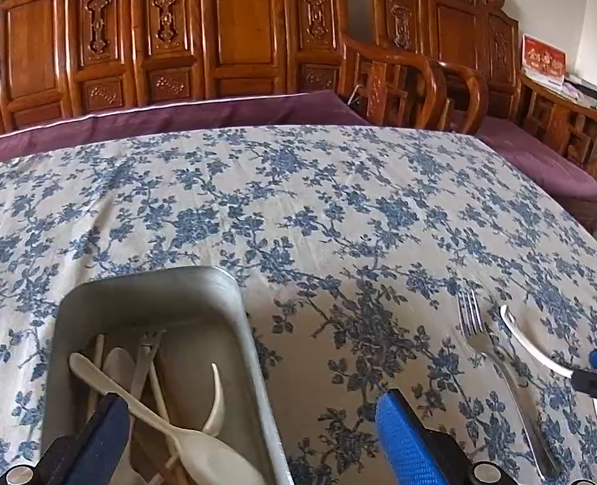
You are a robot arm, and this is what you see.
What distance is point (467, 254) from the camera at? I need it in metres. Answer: Maybe 0.397 metres.
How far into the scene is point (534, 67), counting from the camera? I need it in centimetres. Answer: Somewhere near 138.0 centimetres.
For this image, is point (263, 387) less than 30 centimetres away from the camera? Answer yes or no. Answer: Yes.
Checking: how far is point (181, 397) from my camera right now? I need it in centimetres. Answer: I'd say 22.9 centimetres.
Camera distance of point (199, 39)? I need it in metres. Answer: That's 1.085 metres.
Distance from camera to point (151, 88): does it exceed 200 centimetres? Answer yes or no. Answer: No.
